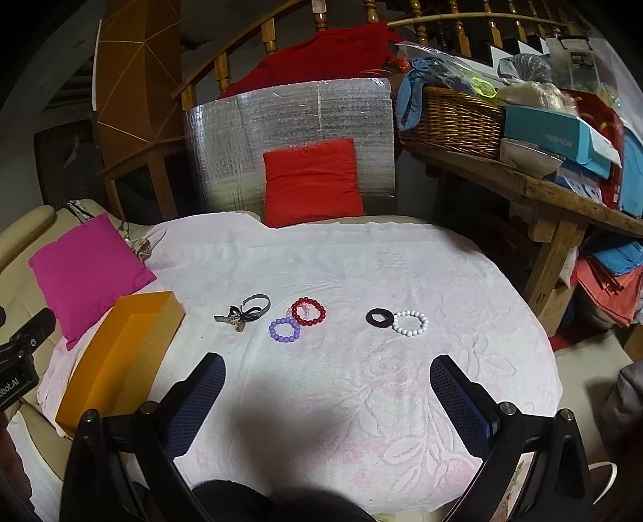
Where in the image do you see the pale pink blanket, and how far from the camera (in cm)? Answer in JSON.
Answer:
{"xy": [342, 261], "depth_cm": 59.6}

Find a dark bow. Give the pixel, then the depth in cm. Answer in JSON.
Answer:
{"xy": [241, 315], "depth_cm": 45.7}

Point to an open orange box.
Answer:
[117, 353]

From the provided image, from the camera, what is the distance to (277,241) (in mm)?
741

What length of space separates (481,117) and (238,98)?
990 millimetres

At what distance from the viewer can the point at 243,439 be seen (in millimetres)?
268

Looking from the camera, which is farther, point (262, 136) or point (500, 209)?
point (262, 136)

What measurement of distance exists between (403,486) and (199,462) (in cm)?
27.3

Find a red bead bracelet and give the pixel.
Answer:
(308,310)

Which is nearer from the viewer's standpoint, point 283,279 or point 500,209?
point 283,279

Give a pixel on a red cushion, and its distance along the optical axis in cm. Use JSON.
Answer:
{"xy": [312, 183], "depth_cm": 95.1}

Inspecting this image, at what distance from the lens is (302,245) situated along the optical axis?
694 mm

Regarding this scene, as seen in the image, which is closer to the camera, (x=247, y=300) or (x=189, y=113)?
(x=247, y=300)

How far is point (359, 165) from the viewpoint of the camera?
105.2 centimetres

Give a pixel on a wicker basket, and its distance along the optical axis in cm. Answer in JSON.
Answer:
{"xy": [450, 121], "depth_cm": 56.5}

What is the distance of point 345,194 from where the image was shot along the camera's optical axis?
3.108 feet

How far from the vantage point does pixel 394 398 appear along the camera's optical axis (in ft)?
0.978

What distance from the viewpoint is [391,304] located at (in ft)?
1.485

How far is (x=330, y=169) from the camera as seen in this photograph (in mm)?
957

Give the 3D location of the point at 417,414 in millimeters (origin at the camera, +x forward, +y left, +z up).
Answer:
(275, -121, -172)

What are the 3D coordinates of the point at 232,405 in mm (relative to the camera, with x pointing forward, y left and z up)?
(308, 134, -177)

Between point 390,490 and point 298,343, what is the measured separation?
0.267 m

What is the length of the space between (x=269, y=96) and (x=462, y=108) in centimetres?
80.2
